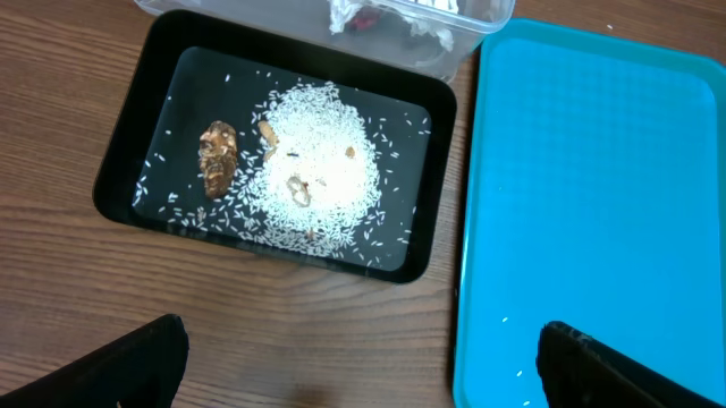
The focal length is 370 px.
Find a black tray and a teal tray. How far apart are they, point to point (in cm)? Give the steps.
Black tray: pixel (200, 49), depth ≈ 34.3 cm
Teal tray: pixel (596, 210), depth ≈ 37.6 cm
Gap in the image plane ≈ 42.0 cm
Depth gap = 37.6 - 34.3 = 3.3 cm
Straight-line distance = √(gap in the image plane² + depth gap²) = √(42.0² + 3.3²) = 42.1 cm
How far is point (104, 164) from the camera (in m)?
0.285
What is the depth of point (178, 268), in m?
0.315
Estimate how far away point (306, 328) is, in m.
0.323
